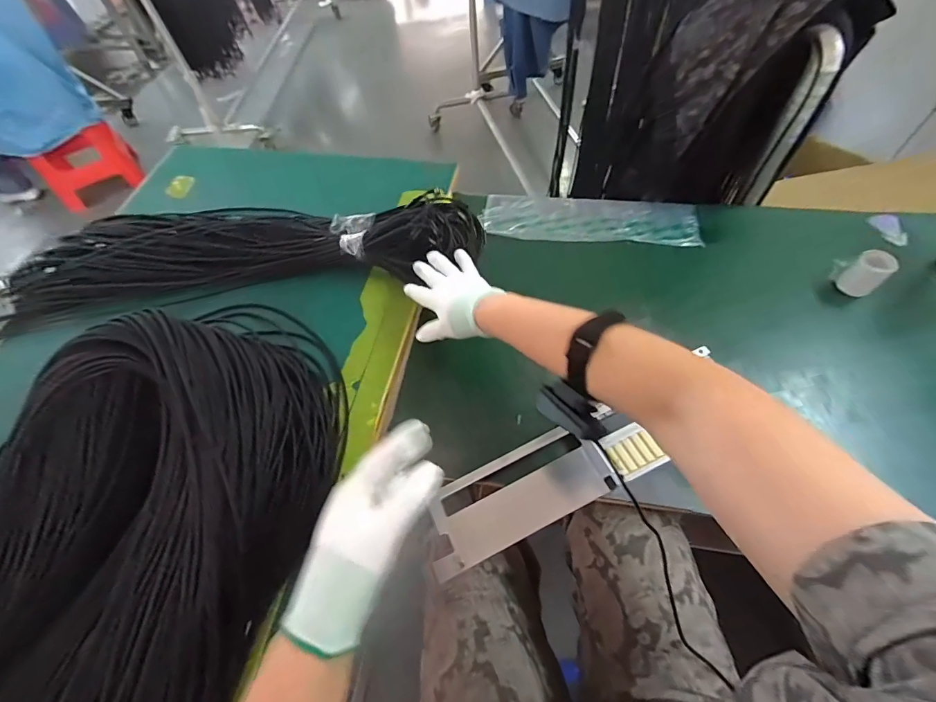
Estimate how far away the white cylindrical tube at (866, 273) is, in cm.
54.9
